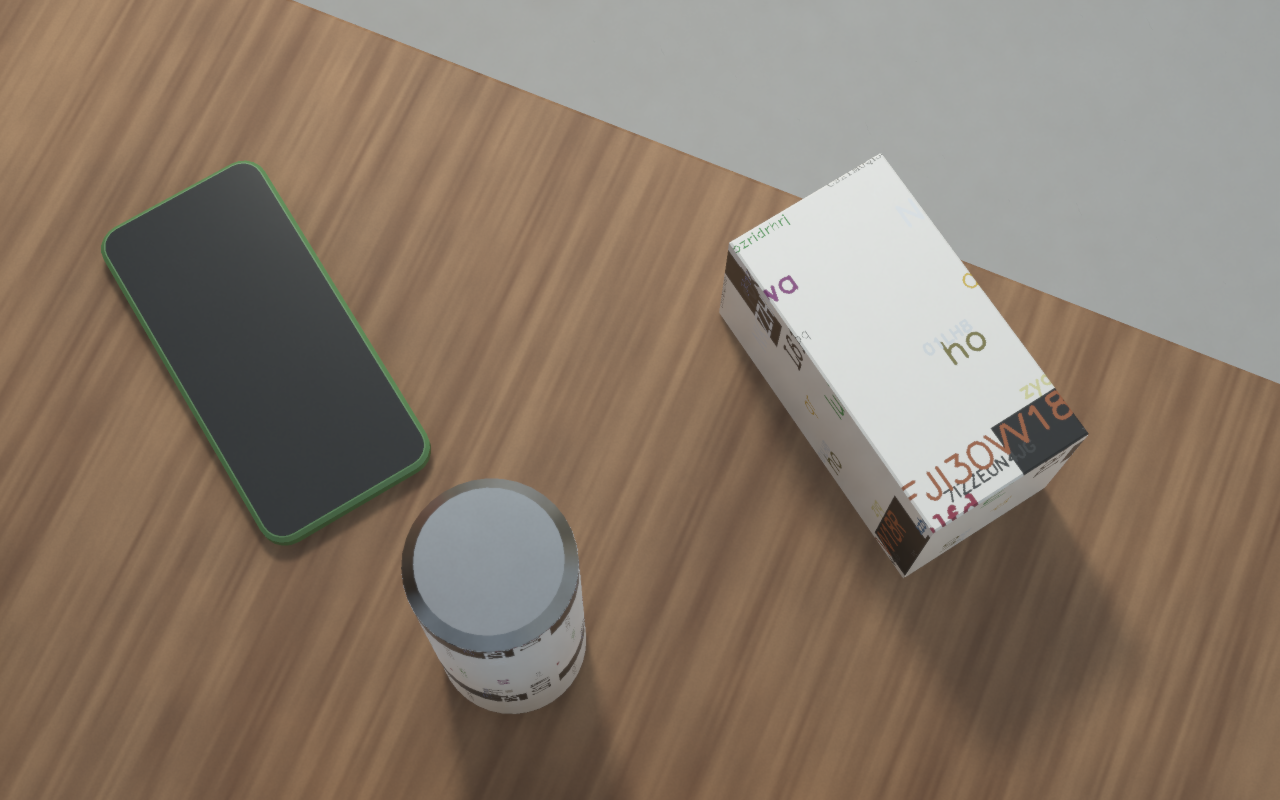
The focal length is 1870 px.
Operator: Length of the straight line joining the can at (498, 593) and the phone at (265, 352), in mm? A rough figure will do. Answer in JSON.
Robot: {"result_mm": 199}
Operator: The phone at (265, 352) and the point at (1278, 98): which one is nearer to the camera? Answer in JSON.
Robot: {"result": "phone at (265, 352)"}
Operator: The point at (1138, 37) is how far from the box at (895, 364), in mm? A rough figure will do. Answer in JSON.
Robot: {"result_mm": 1041}
